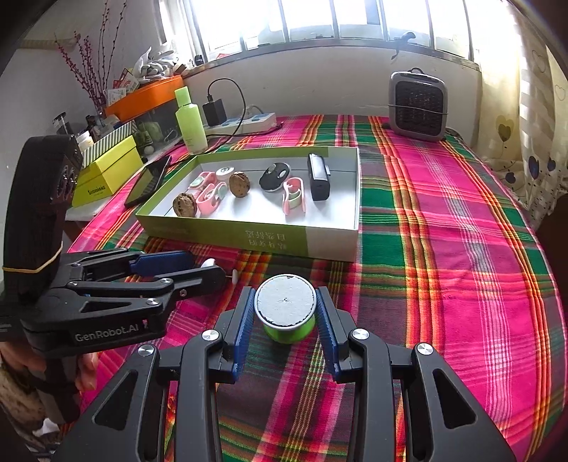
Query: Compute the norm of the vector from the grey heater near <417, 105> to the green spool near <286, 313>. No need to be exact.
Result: 0.41 m.
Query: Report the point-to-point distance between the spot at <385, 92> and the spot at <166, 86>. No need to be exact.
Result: 0.63 m.
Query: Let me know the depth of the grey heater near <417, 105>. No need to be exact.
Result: 0.28 m.
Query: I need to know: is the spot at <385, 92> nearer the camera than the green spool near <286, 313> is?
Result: No.
